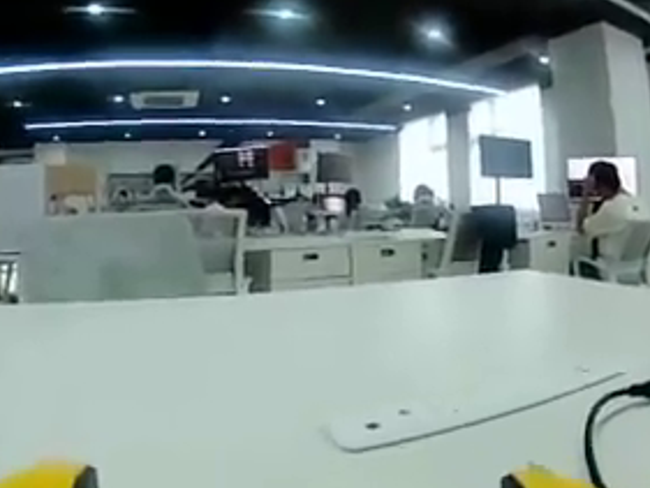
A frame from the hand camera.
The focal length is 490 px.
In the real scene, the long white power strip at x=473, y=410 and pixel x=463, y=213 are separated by 2.20 metres, point to point.
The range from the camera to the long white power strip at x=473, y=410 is 0.35 metres.
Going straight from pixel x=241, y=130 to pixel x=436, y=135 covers 2.54 metres.
